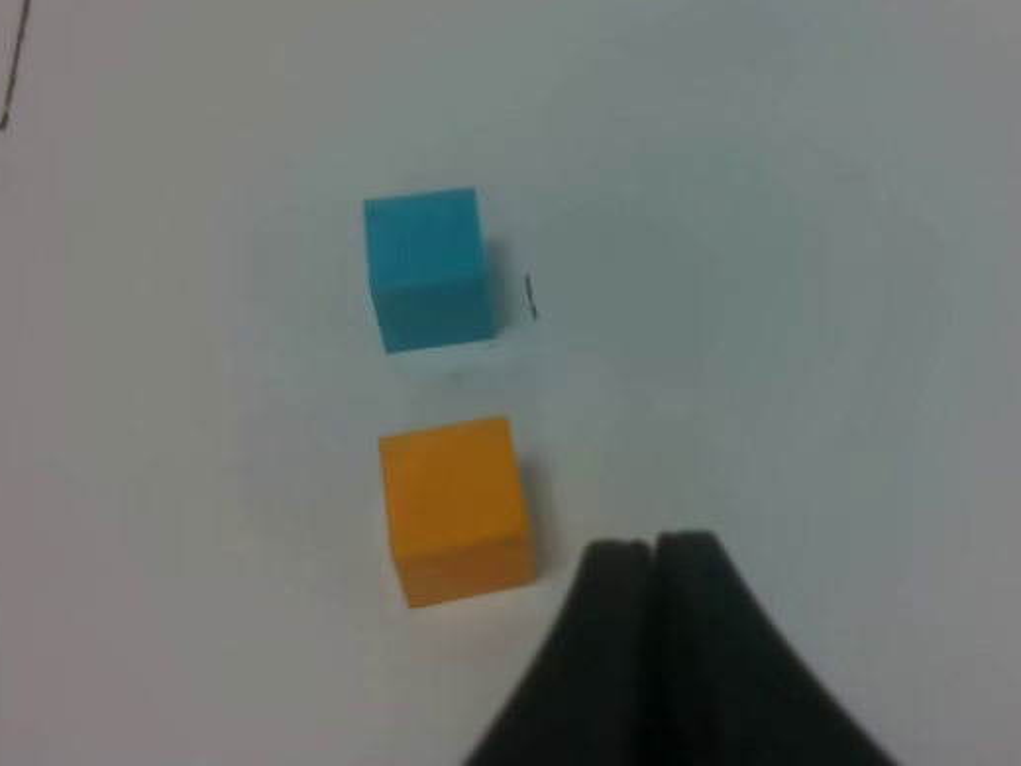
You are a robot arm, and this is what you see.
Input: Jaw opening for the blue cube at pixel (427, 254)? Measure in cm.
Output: 4.0
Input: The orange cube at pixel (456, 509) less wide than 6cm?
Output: Yes.
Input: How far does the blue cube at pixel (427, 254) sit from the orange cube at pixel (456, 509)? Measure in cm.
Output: 9.8
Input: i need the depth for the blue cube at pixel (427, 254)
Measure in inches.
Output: 16.0
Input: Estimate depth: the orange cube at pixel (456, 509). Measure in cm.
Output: 34.9
